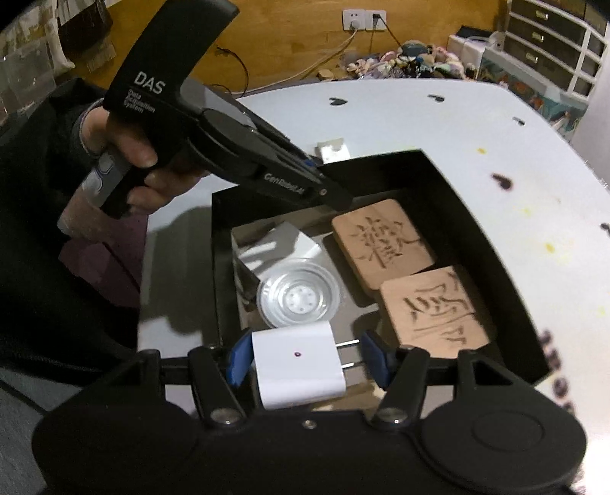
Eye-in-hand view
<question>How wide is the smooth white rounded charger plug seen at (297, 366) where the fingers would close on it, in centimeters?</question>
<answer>approx. 3.7 cm</answer>
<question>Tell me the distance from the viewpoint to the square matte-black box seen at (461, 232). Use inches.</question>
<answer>approx. 7.4 in</answer>
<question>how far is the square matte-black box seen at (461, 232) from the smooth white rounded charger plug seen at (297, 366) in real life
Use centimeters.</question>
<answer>approx. 15.1 cm</answer>
